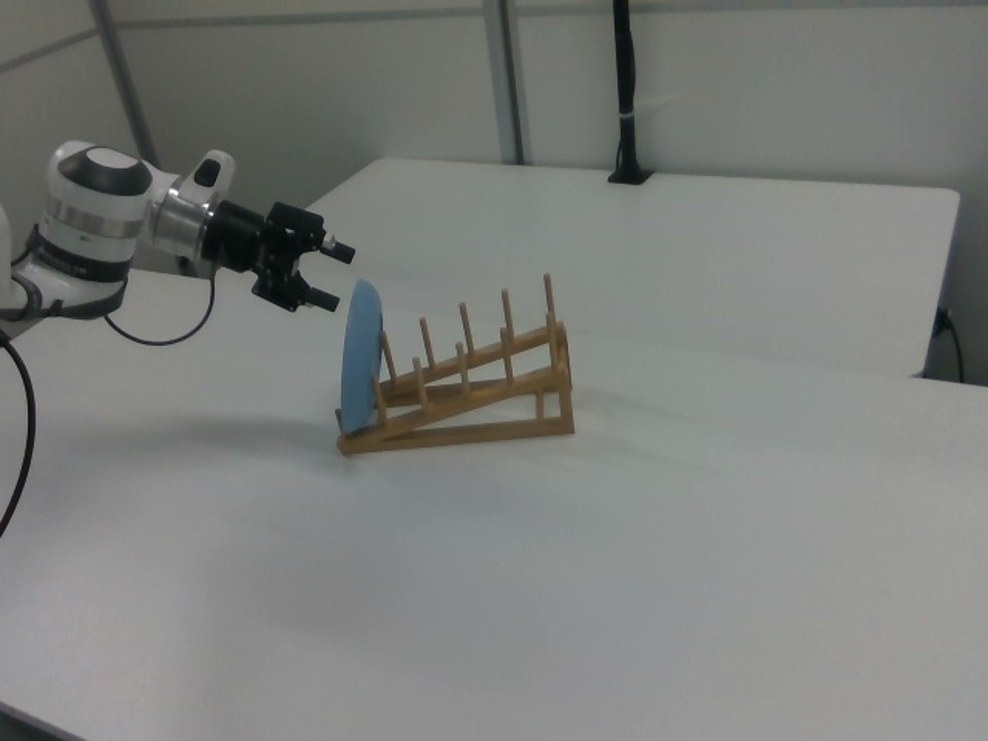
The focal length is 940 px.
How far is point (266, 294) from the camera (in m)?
1.158
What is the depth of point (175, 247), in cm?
108.1
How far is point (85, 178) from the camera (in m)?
0.961
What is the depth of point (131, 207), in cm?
98.9
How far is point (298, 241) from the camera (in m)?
1.086
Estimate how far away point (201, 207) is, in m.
1.066
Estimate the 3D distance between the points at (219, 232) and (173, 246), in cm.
5.7
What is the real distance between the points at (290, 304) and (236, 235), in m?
0.123
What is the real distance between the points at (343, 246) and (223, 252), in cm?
13.8
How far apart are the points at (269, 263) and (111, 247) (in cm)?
18.4
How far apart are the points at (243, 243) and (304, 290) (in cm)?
10.9
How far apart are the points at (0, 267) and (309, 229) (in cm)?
33.4
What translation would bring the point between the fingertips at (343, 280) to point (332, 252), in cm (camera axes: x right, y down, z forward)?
-0.5, -2.8, -4.6
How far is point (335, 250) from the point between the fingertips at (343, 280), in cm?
5.5
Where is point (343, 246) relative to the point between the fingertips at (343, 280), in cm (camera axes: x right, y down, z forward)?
0.7, -3.5, -4.1
